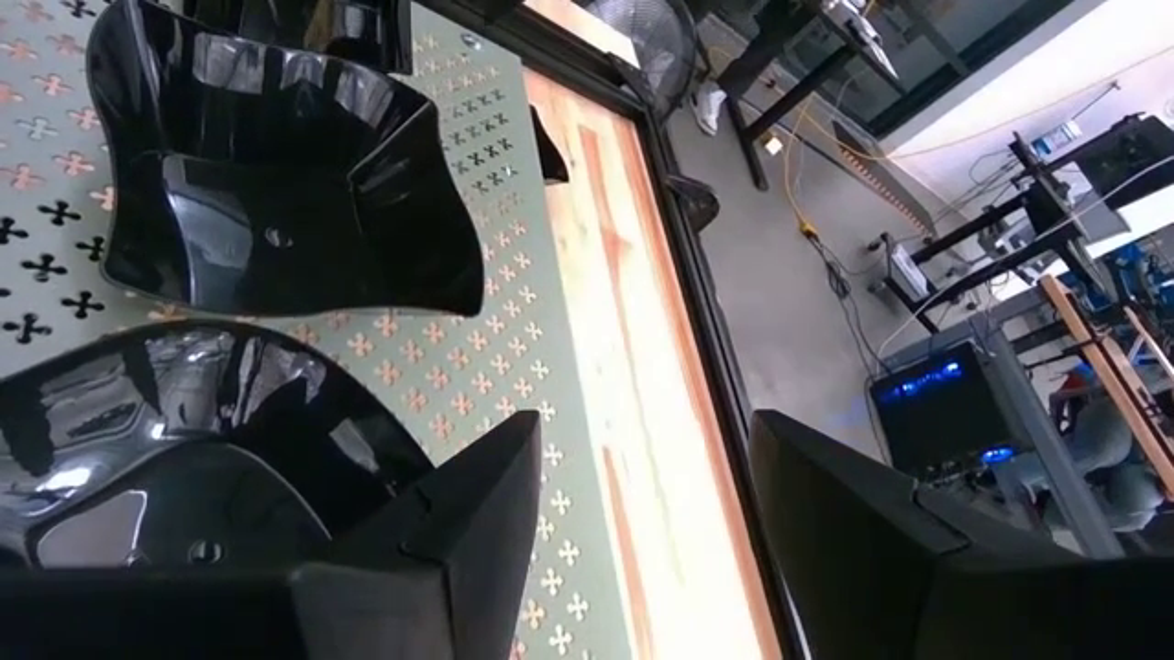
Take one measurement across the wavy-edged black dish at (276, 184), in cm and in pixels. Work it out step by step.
Actual size ≈ 8.5 cm
Edge pixels: (110, 158), (443, 158)
Size in the image = 443 - 110 = 333 px
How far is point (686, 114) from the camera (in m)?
3.06
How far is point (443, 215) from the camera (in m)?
0.18
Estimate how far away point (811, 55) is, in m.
3.79
